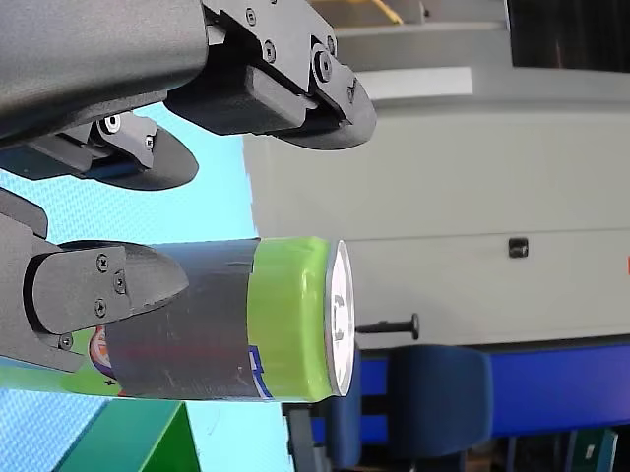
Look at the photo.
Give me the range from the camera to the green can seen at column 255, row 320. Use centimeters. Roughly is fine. Approximately 21 cm.
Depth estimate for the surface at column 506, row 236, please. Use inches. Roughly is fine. The depth is 100 in.
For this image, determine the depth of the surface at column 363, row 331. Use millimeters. About 2419 mm from the camera.
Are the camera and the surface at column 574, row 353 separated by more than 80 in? yes
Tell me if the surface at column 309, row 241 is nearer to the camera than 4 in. no
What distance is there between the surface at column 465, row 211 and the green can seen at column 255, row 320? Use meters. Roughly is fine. Roughly 2.48 m in a straight line.
